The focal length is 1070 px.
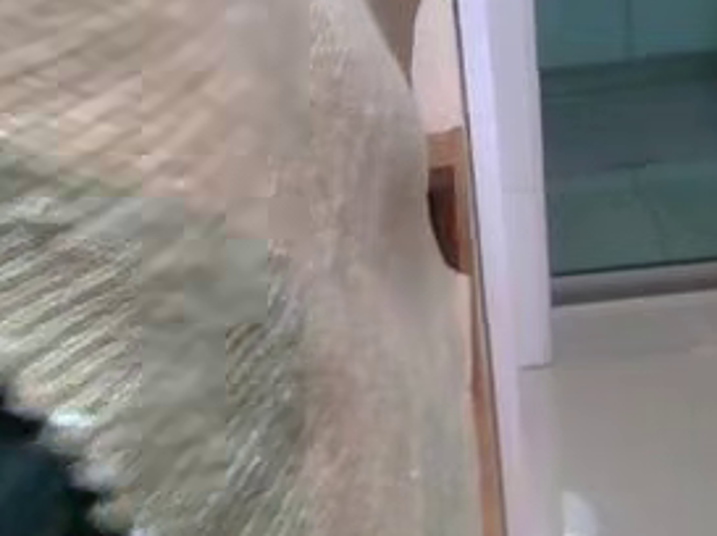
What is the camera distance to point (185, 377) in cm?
7.6

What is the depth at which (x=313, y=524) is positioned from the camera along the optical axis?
9.0 centimetres

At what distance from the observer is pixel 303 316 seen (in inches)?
3.50

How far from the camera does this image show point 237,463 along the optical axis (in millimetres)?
80

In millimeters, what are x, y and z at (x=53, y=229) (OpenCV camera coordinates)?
(-19, -3, 70)

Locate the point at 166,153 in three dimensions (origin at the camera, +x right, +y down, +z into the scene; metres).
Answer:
(-0.013, -0.008, 0.074)

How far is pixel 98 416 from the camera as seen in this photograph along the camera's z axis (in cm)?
7.2

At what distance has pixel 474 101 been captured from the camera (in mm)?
630

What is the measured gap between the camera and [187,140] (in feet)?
0.247

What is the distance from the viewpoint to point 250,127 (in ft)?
0.272

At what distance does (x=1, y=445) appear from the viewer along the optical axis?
0.231 feet

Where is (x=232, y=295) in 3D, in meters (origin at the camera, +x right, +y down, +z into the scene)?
(-0.009, 0.002, 0.078)
